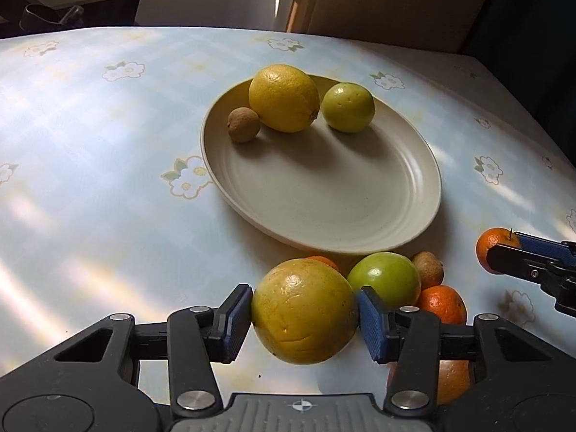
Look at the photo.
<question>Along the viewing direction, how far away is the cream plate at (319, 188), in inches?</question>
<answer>11.1</answer>
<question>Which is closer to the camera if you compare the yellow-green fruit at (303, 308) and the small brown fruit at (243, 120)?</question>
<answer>yellow-green fruit</answer>
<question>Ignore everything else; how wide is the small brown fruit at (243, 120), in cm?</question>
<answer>2.6</answer>
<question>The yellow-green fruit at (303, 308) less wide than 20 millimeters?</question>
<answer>nope</answer>
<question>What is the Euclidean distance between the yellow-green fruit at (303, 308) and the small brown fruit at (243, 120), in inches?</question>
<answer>7.4</answer>
